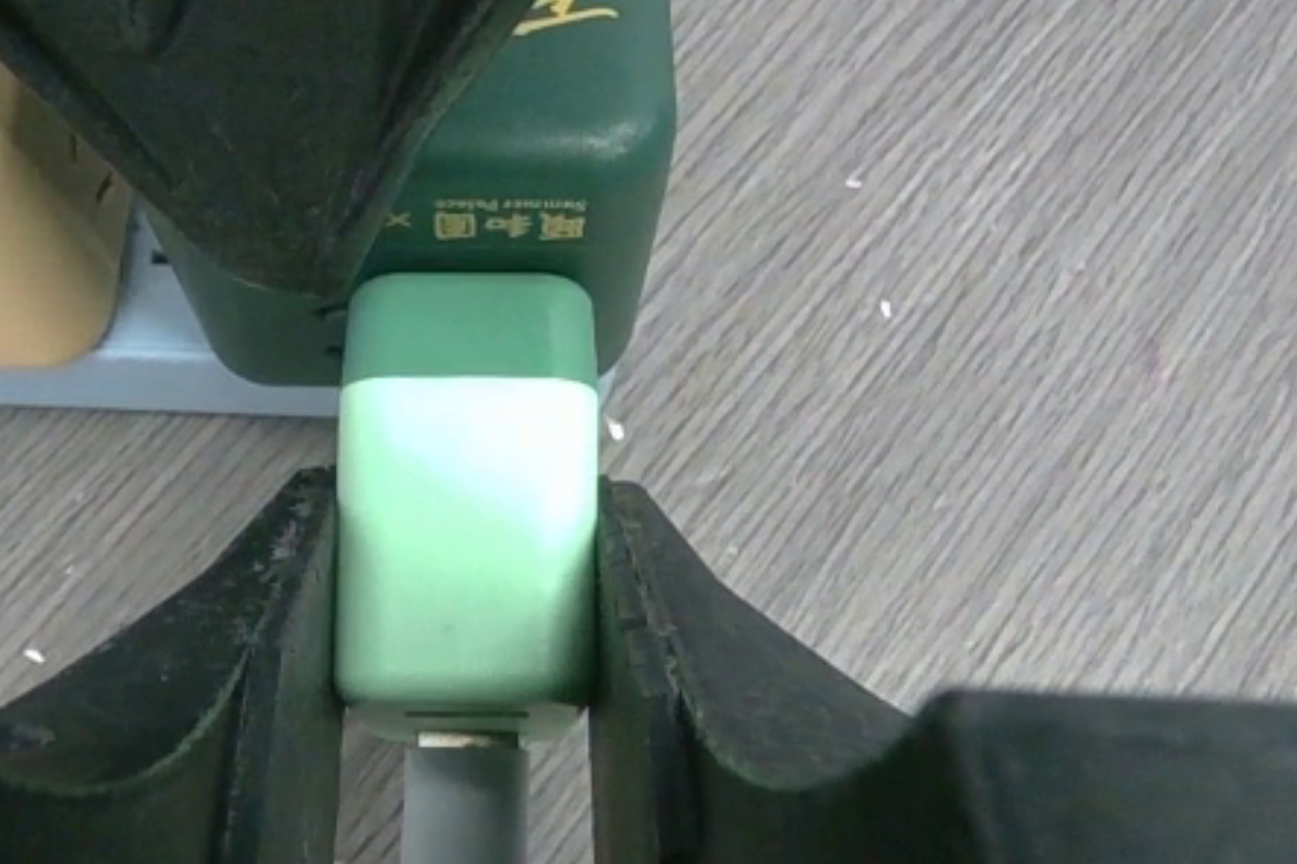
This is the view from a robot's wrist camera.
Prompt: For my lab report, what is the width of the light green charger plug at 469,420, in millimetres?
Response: 25 millimetres

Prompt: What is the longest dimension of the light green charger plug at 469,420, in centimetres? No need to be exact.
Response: 5 centimetres

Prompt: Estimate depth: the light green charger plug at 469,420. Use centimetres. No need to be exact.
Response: 13 centimetres

